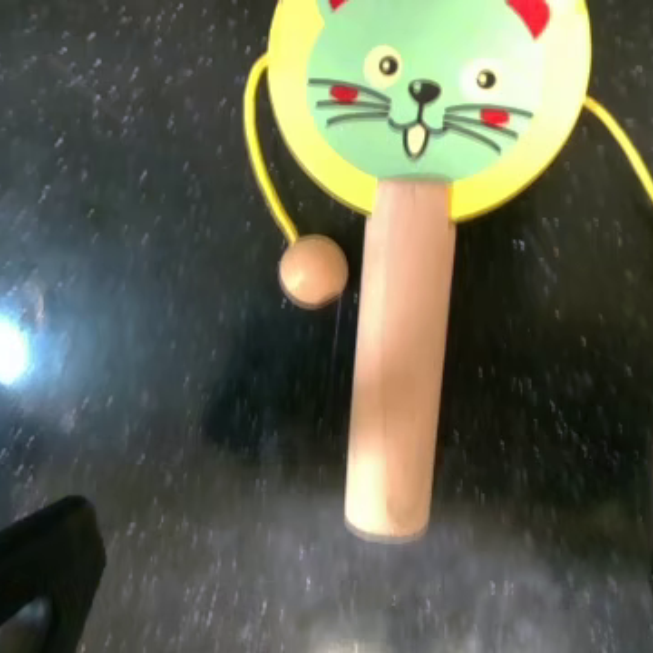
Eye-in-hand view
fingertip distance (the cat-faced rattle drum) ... 5.0 centimeters
